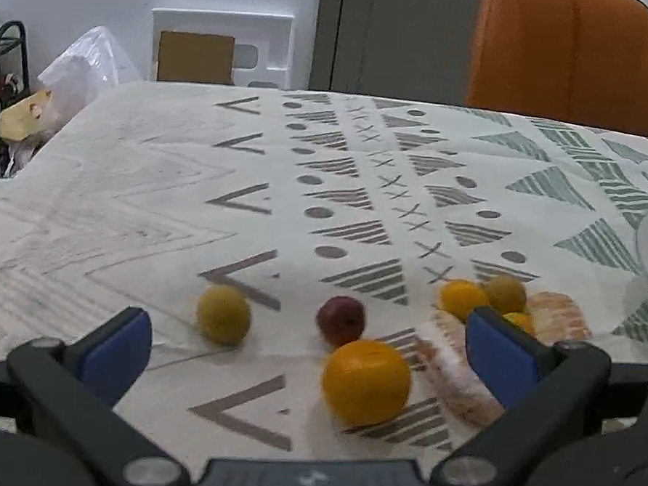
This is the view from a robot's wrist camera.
**Jaw opening for the yellow-green fruit near (221, 312)? No need to be exact.**
I'd put it at 3 centimetres.

**What would you say the width of the orange near (366, 381) is? No need to be exact.**
Looks like 4 centimetres.

**In this picture, how far from the camera is the yellow-green fruit near (221, 312)? No need to be exact.**
Around 25 centimetres.

**Estimate how far from the lens the orange near (366, 381) is. No need to be exact.**
Somewhere near 21 centimetres.

